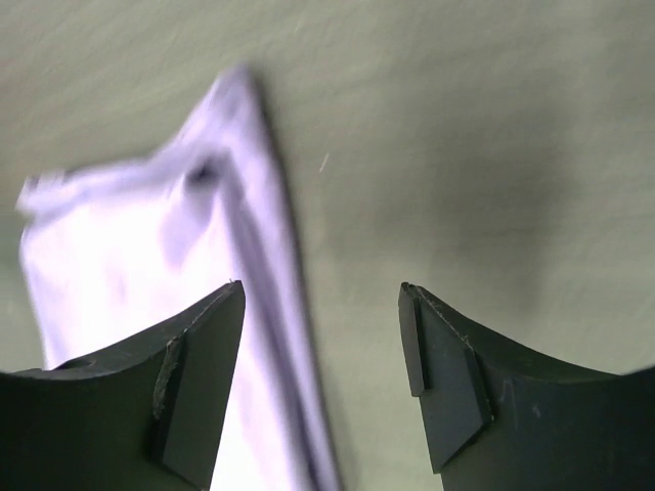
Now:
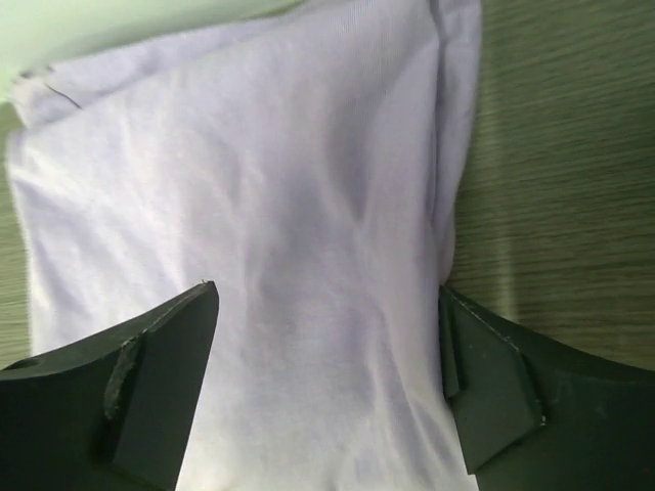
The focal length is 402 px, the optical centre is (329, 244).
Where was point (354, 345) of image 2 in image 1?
out of view
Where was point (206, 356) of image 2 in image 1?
on the gripper
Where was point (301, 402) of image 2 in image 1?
out of view
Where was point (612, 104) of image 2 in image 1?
out of view
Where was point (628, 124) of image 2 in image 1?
out of view
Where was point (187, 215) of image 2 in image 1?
out of view
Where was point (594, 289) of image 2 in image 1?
out of view
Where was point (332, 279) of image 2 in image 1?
out of view
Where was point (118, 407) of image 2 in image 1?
on the gripper
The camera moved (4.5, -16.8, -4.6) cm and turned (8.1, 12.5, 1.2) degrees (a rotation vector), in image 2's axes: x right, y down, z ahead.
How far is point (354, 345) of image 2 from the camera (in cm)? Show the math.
Match in image 1: out of view, so can't triangulate
Estimated depth ≈ 18.1 cm
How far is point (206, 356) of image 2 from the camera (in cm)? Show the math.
Match in image 1: it moves with the camera, so can't triangulate
Estimated depth ≈ 13.8 cm
